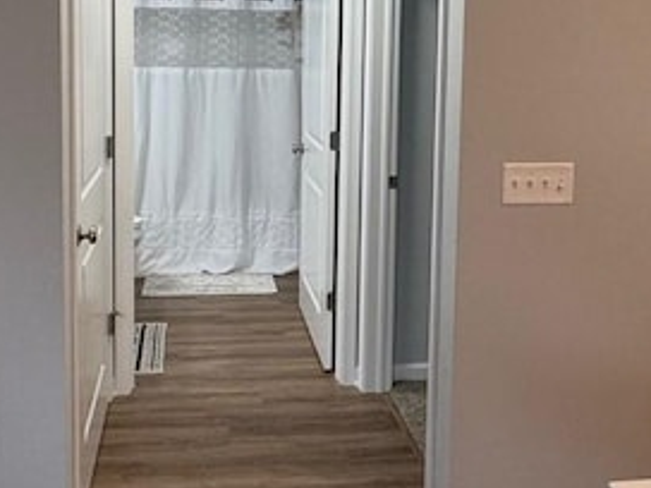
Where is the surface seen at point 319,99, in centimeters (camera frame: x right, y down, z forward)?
(-3, -69, 373)

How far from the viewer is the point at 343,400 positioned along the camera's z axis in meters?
3.47

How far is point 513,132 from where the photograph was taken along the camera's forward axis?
7.14ft

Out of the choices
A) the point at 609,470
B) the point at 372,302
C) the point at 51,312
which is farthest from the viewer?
the point at 372,302

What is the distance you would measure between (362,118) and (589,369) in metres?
1.34

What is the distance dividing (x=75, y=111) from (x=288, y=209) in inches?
119

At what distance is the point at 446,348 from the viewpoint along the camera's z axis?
2366 mm

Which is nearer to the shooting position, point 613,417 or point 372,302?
point 613,417

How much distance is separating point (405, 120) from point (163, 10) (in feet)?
6.89

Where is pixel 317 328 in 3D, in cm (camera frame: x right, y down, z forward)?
(-5, 38, 392)

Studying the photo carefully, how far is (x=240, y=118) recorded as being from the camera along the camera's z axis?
16.2ft

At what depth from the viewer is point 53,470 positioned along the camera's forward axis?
2.20 m

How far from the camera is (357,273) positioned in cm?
342

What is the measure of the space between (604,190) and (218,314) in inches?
102

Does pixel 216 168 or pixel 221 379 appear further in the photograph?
pixel 216 168

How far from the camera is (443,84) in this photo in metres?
2.31

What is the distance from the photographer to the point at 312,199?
404 cm

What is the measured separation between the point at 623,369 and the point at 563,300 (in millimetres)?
276

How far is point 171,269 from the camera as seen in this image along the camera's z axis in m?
5.06

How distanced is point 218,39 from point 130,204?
1.85 m

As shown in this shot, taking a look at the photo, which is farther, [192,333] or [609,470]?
[192,333]

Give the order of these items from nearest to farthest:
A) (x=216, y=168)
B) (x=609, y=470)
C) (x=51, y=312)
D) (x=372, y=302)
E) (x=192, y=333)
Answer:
(x=51, y=312) < (x=609, y=470) < (x=372, y=302) < (x=192, y=333) < (x=216, y=168)

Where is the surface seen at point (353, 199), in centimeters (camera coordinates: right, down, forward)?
(11, -20, 339)
